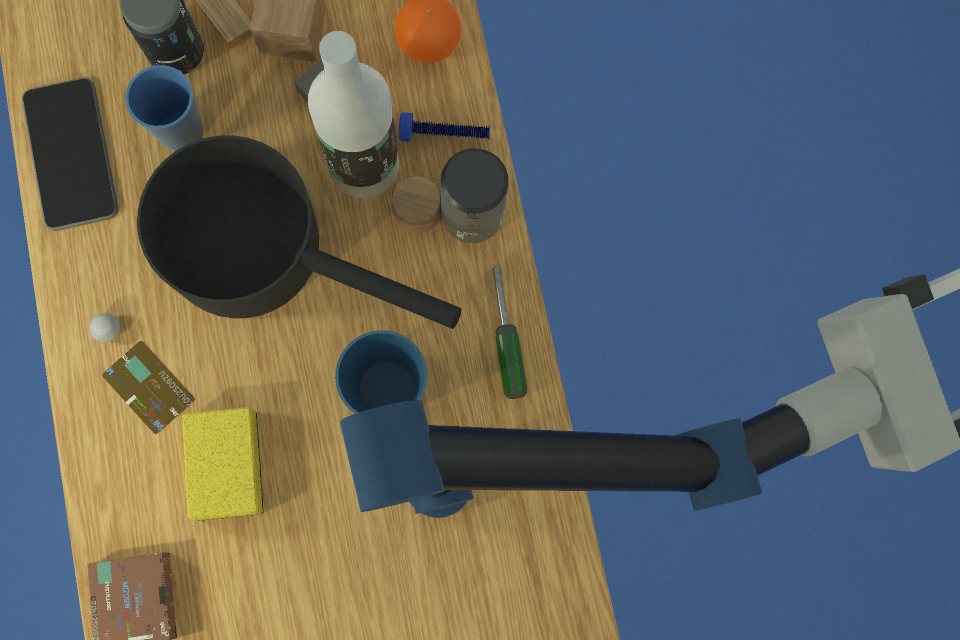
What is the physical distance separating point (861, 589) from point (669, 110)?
0.95m

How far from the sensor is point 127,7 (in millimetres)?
1152

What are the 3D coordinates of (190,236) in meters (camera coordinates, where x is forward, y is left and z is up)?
(1.229, 0.306, 0.088)

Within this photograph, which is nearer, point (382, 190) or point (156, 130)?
point (156, 130)

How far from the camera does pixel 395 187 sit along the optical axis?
1.21 meters

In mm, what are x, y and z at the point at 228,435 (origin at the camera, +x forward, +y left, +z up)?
(1157, 250, -115)

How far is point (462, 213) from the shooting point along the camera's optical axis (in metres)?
1.13

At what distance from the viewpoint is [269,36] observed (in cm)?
122.5

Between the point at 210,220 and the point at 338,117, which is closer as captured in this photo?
the point at 338,117

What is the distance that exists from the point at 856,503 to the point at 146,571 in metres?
1.39

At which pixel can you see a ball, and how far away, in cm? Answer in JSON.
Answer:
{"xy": [104, 327], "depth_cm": 118.3}

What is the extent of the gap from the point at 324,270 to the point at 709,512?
1.17m

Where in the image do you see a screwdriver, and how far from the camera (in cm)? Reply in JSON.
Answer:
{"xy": [508, 347], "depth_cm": 119.7}

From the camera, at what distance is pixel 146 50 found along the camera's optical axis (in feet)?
3.95

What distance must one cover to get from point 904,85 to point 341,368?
155.5 cm

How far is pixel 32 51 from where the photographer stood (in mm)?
1267

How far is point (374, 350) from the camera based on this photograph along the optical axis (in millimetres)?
1170

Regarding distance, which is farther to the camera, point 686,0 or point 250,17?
point 686,0

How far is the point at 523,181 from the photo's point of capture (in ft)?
7.18
